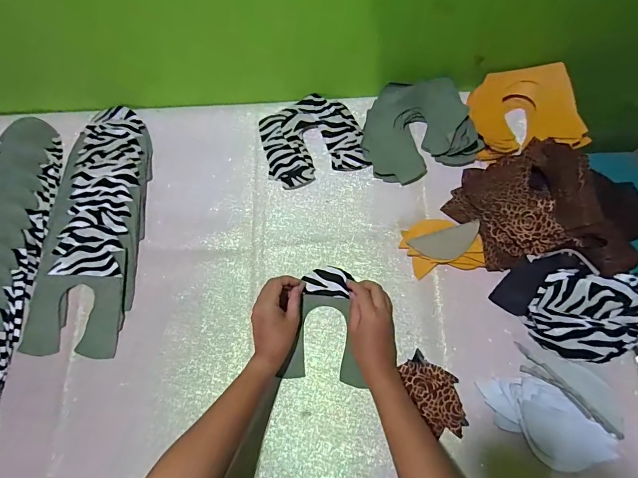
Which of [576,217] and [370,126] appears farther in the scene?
[370,126]

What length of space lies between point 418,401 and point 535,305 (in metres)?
0.197

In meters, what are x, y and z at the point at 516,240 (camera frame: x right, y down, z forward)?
(0.274, 0.002, 0.522)

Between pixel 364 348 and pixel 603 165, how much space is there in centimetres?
62.9

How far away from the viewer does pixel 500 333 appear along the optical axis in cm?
50.9

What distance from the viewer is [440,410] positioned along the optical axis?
0.479 meters

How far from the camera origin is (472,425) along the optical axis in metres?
0.472

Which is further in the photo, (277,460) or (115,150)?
(115,150)

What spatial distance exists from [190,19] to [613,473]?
0.812 meters

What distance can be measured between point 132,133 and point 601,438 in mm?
815

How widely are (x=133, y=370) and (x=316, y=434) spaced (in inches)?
10.58

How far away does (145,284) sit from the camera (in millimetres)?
565

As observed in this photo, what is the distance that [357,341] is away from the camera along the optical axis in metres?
0.483

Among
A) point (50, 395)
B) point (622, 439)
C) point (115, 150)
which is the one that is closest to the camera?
point (622, 439)

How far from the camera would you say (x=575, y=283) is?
1.560ft

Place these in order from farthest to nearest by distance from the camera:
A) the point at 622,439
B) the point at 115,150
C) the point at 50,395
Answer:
the point at 115,150, the point at 50,395, the point at 622,439

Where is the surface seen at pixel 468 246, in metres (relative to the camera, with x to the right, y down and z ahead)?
(0.214, 0.011, 0.539)

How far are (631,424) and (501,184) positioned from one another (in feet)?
1.098

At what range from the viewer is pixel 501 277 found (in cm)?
52.8

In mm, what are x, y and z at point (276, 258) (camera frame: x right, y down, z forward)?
(-64, 30, 574)

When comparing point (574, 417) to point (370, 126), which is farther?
point (370, 126)

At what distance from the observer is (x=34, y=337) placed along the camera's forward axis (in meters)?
0.544

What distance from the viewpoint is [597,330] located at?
0.461 metres
